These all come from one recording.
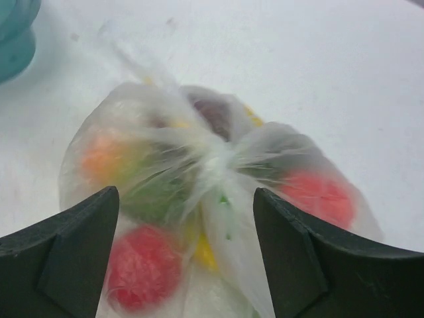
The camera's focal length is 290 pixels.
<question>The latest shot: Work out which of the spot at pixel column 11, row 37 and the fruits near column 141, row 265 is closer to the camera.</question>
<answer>the fruits near column 141, row 265</answer>
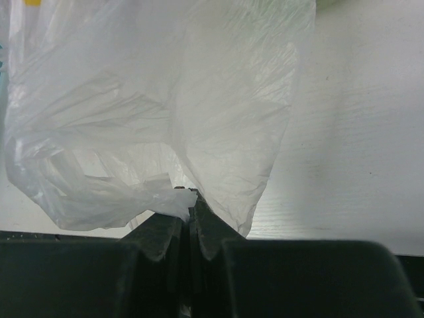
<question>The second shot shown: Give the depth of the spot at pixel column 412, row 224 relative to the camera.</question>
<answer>7 inches</answer>
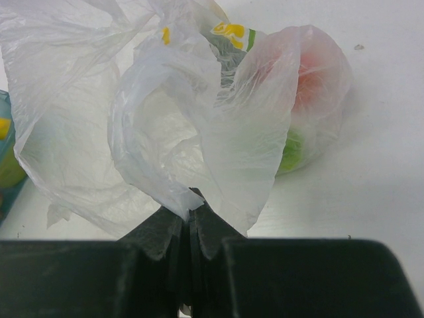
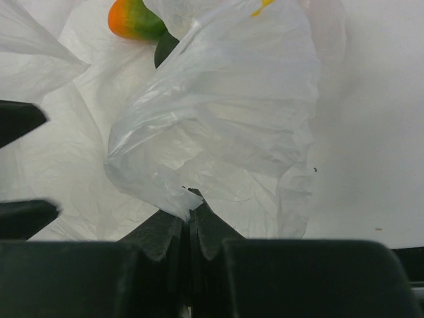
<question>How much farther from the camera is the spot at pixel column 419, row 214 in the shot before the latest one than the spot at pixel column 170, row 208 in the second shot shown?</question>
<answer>7 inches</answer>
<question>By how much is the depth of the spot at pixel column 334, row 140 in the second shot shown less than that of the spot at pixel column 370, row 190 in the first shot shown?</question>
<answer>6 inches</answer>
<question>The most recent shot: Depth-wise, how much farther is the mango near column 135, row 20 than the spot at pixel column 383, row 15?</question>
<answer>2 inches</answer>
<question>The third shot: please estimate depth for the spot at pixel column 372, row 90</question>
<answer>14 inches</answer>
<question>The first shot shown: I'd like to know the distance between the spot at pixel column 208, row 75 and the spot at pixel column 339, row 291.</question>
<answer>13 inches</answer>
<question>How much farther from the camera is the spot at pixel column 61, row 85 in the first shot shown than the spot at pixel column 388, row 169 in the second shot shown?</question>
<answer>6 inches</answer>
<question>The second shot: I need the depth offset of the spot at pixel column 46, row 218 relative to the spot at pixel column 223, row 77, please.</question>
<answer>6 inches</answer>
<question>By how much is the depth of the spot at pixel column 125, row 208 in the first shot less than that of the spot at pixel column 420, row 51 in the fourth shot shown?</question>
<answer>2 inches</answer>
